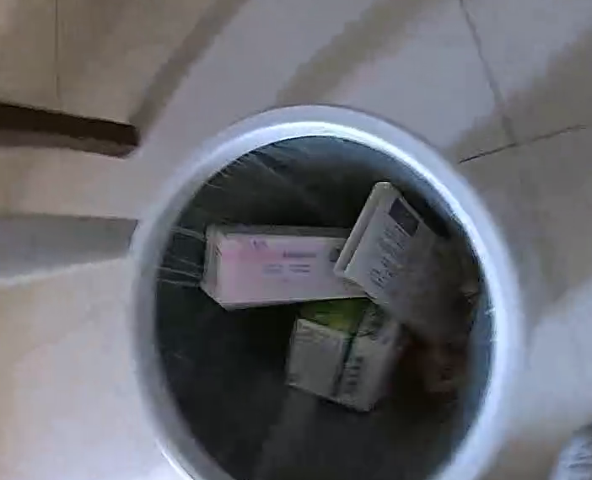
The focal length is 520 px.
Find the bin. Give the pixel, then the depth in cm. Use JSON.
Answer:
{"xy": [506, 285], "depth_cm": 22.6}

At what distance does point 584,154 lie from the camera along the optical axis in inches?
17.61

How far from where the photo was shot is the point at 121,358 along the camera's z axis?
2.321ft

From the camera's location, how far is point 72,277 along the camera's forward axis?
2.474ft

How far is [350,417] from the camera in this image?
400 millimetres

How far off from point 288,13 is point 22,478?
0.931m

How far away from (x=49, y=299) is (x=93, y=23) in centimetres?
44.0

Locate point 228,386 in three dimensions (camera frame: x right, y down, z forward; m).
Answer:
(-0.052, 0.106, 0.377)

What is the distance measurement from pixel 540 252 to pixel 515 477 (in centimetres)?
23.9

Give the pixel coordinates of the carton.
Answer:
[396,251]

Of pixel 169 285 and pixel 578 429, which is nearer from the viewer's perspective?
pixel 169 285

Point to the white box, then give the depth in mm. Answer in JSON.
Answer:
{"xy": [278, 266], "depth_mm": 364}

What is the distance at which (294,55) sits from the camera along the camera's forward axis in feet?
1.932

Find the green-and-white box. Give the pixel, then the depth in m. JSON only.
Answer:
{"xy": [346, 360], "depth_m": 0.401}

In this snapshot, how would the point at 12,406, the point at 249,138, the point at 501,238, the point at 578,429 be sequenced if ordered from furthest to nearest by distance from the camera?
the point at 12,406 > the point at 578,429 > the point at 249,138 > the point at 501,238

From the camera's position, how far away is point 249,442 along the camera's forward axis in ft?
1.147

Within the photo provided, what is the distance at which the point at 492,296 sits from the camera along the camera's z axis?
0.232 metres

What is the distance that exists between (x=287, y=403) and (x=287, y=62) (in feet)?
1.271

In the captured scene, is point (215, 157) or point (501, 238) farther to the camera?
point (215, 157)

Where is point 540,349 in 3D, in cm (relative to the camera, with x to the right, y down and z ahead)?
(23.8, 10.3, 46.1)

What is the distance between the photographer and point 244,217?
1.204ft
